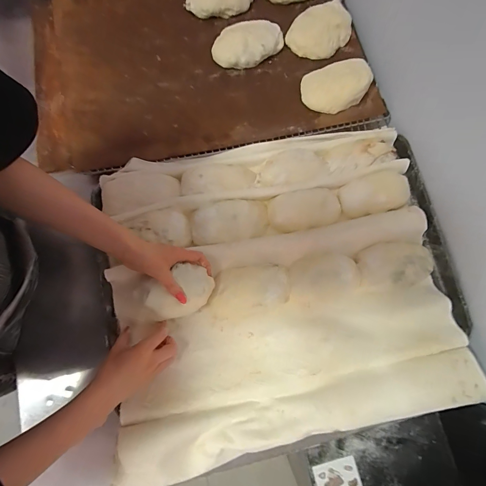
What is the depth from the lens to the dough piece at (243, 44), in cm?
62.0
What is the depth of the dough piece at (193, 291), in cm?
47.3
